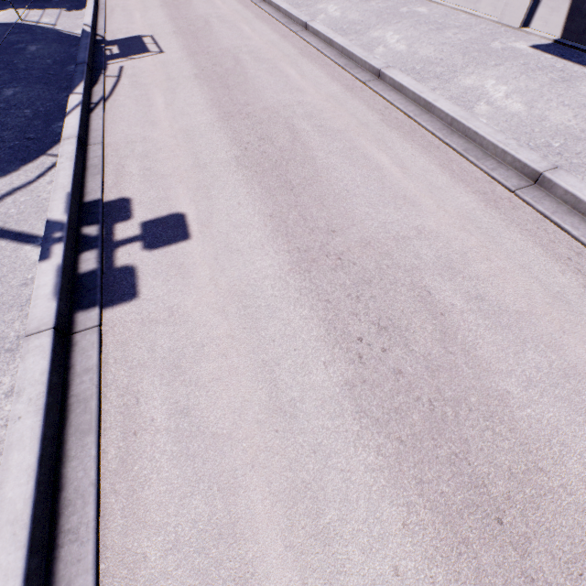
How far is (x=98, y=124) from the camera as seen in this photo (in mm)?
7062

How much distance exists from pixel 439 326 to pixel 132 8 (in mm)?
20178

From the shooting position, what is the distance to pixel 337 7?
12.2m

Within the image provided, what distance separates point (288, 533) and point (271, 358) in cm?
160

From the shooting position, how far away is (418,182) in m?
5.15

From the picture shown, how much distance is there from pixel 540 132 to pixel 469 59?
3568 millimetres

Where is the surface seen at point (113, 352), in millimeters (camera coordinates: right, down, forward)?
(-2192, 734, 3588)

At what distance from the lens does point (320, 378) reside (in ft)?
10.7

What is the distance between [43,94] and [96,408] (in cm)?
1053

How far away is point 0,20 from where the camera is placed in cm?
1387

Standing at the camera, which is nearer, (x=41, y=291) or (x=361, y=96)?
(x=41, y=291)

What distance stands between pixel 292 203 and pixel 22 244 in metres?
4.77

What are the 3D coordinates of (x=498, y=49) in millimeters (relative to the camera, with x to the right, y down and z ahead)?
(5717, -6761, 8148)

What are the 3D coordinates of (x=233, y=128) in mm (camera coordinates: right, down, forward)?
(-1347, -3749, 6684)

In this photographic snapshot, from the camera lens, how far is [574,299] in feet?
11.9

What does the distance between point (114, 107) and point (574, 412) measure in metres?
10.8

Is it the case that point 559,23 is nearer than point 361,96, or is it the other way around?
point 361,96

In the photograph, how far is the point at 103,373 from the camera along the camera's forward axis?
3.44m

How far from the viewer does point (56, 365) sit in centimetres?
334

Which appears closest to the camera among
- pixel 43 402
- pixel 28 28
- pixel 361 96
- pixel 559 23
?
pixel 43 402

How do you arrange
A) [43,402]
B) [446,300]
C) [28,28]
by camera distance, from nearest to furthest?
[43,402] → [446,300] → [28,28]

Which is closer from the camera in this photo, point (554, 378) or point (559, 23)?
point (554, 378)

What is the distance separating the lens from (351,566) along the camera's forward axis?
2.36 m
